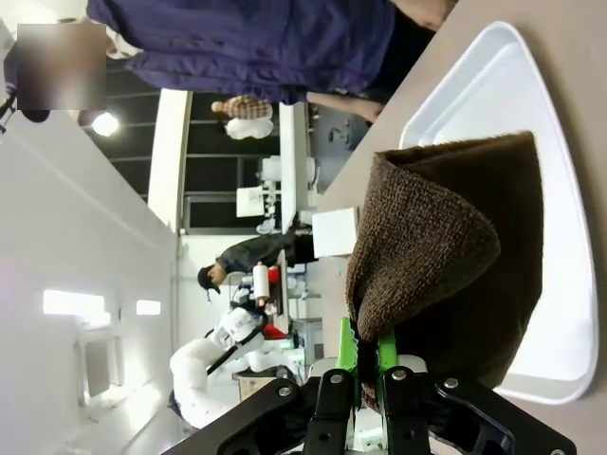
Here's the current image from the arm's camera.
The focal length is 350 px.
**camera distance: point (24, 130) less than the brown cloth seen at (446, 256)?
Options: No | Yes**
No

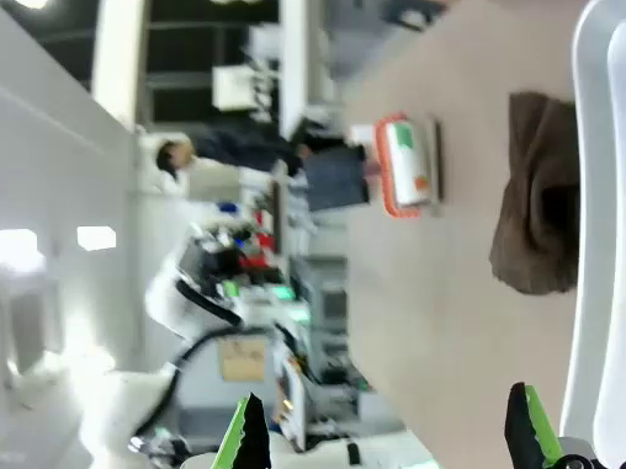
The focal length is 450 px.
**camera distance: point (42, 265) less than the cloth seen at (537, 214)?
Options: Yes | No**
No

